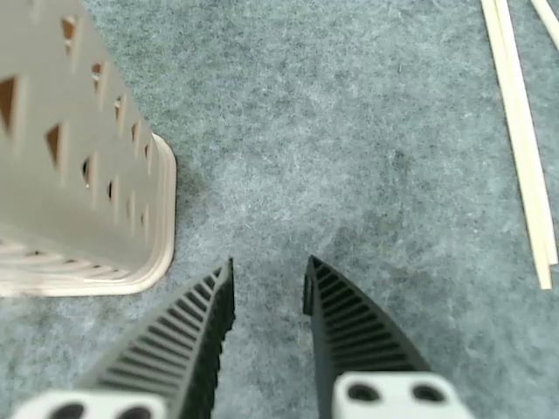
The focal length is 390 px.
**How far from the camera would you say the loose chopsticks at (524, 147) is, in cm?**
Roughly 17.3 centimetres.

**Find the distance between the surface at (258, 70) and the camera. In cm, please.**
The depth is 18.4 centimetres.

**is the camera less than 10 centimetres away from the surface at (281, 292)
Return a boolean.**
False

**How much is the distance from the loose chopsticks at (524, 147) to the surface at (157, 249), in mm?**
161 millimetres or so.

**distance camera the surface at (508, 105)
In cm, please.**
Approximately 17.7 centimetres.

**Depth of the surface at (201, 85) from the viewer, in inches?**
The camera is 7.2 inches from the surface at (201, 85).

